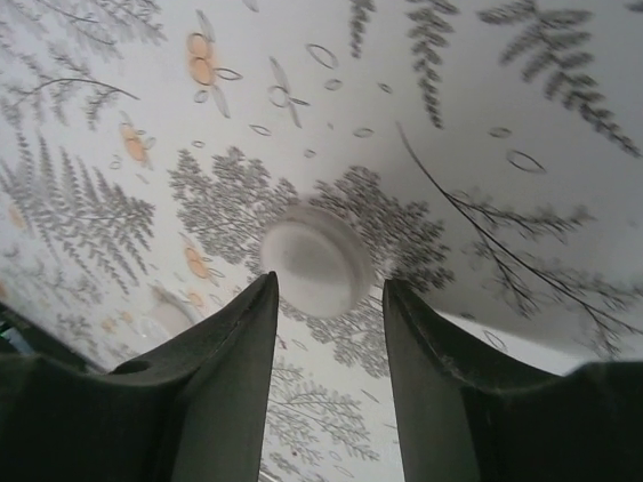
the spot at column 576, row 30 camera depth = 8.6 cm.
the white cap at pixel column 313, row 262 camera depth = 15.7 cm.
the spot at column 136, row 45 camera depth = 15.8 cm.
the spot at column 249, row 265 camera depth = 18.8 cm.
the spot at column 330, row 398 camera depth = 20.6 cm.
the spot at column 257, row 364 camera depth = 11.0 cm.
